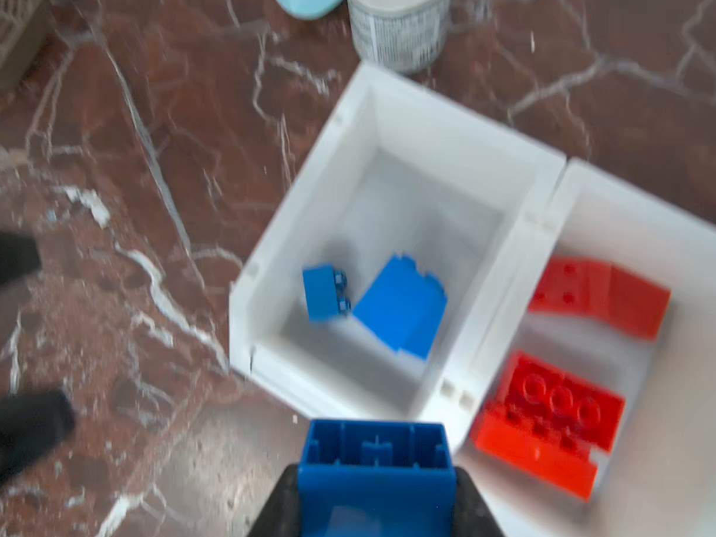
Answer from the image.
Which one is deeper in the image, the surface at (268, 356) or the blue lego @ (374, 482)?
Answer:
Probably the surface at (268, 356).
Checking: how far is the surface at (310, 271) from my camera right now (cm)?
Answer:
Estimated at 25.0 centimeters.
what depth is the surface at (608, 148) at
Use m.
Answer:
The depth is 0.273 meters.
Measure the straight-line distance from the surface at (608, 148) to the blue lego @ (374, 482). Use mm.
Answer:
About 285 millimeters apart.
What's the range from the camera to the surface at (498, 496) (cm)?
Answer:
Around 21.1 centimeters.
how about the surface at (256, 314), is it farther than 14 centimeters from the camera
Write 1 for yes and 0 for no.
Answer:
1
